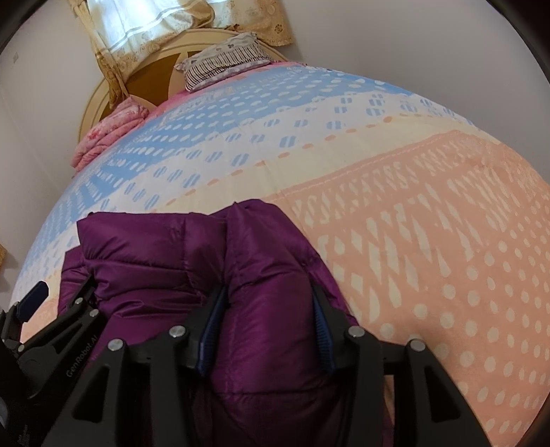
1. Can you tell me whether point 350,84 or point 411,314 is closer to the camera?
point 411,314
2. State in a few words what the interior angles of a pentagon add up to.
540 degrees
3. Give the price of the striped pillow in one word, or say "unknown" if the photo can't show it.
Unknown
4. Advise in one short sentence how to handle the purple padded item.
Grip a fold of the soft fabric gently and lift slowly so it doesn't snag or tear.
5. Depth reading at the jacket at 149,250, in centimetres? Roughly is fine.
11
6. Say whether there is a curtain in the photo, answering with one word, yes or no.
Yes
7. What is the distance between point 350,84 and the jacket at 149,250, measured point to point, in centimetres? Roughly is fine.
57
8. Along the viewing direction, how far away is point 321,128, in centimetres? Roughly is fine.
30
